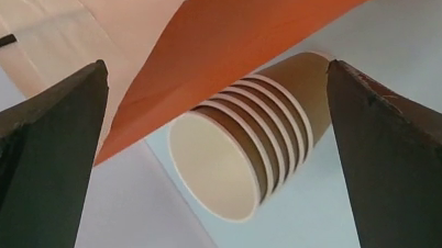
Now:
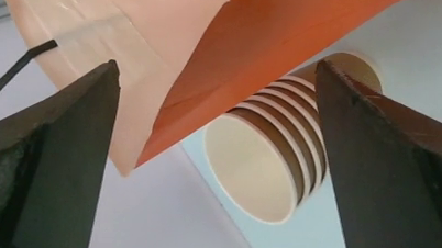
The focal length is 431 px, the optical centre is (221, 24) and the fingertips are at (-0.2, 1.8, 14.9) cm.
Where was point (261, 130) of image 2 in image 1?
[225, 128]
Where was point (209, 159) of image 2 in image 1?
[173, 157]
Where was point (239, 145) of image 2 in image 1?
[203, 143]
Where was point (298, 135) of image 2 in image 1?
[263, 134]
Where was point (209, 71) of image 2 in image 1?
[171, 69]
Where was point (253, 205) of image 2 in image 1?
[216, 203]
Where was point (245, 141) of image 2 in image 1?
[210, 139]
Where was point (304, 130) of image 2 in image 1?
[268, 128]
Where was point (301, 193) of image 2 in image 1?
[264, 192]
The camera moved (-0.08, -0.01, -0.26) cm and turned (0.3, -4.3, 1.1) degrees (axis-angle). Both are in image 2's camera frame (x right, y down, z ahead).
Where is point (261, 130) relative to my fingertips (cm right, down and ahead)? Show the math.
In image 1: (225, 128)
Lens distortion: small
With the camera's turn undone = (225, 128) rotated by (-0.3, 4.3, -1.1) degrees = (259, 130)
Parallax in x = 259 - 261 = -2 px, too small to triangulate
Depth ≈ 28.8 cm
Right of the camera = (x - centre x) * depth / focal length = (261 - 221) * 28.8 / 431 = 2.7 cm
Down from the camera = (y - centre y) * depth / focal length = (130 - 24) * 28.8 / 431 = 7.1 cm
Offset = (right, down, depth) - fingertips = (2.7, 7.1, 28.8) - (-0.2, 1.8, 14.9) = (2.9, 5.3, 13.9) cm
Between the fingers? no
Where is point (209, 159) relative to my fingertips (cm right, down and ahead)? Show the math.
In image 1: (173, 157)
Lens distortion: small
With the camera's turn undone = (173, 157) rotated by (-0.3, 4.3, -1.1) degrees = (208, 159)
Parallax in x = 208 - 209 = -1 px, too small to triangulate
Depth ≈ 34.2 cm
Right of the camera = (x - centre x) * depth / focal length = (209 - 221) * 34.2 / 431 = -1.0 cm
Down from the camera = (y - centre y) * depth / focal length = (159 - 24) * 34.2 / 431 = 10.7 cm
Offset = (right, down, depth) - fingertips = (-1.0, 10.7, 34.2) - (-0.2, 1.8, 14.9) = (-0.8, 8.9, 19.3) cm
Between the fingers? no
